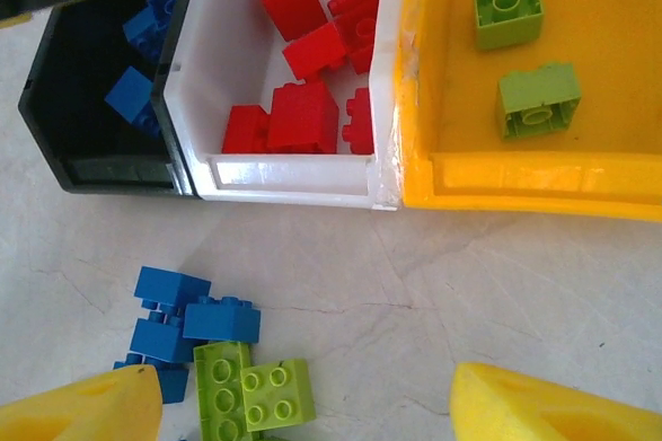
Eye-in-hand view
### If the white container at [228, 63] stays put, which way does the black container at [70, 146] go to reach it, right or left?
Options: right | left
right

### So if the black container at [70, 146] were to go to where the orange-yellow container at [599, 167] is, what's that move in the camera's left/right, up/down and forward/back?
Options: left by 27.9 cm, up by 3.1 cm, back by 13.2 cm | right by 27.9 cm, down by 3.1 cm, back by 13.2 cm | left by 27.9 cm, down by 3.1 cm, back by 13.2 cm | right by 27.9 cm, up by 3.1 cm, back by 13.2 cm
right by 27.9 cm, down by 3.1 cm, back by 13.2 cm

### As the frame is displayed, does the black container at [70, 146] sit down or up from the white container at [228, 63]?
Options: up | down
down

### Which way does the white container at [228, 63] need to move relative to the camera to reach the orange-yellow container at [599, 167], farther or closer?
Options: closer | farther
closer

